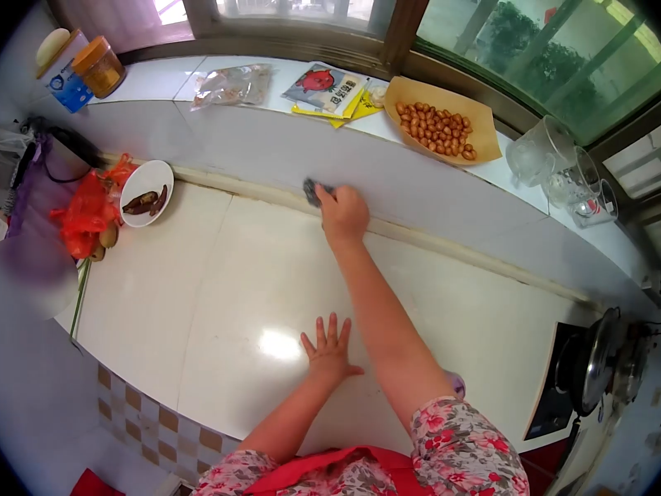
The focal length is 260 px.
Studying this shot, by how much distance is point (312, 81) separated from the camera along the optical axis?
10.65 inches

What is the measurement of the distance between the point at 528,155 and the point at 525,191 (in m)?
0.058

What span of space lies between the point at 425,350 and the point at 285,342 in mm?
328

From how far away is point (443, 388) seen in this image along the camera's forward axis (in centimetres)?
27.6

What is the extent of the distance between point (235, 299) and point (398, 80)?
20.87 inches

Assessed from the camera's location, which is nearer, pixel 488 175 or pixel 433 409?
pixel 433 409

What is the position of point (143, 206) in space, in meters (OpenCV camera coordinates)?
(-0.492, -0.110, 0.529)

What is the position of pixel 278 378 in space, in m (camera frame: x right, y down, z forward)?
(-0.116, 0.287, 0.500)

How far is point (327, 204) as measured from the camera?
1.444 feet

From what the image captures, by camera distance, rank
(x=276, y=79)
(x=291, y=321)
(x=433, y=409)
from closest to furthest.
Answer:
(x=433, y=409) → (x=276, y=79) → (x=291, y=321)

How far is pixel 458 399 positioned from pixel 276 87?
1.502ft

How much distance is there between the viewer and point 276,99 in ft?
0.927

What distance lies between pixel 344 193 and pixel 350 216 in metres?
0.040

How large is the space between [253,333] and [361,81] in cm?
52.6

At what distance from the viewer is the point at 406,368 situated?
12.01 inches

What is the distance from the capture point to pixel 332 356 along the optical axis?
0.500 metres

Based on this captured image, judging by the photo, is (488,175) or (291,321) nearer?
(488,175)

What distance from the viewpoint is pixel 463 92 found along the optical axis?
0.303 metres

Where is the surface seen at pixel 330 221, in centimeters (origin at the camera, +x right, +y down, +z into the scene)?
(0.0, -4.6, 43.8)

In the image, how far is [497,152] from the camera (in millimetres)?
264

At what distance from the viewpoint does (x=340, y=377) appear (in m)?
0.459

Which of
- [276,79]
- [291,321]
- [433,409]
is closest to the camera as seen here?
[433,409]

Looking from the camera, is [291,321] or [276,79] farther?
[291,321]
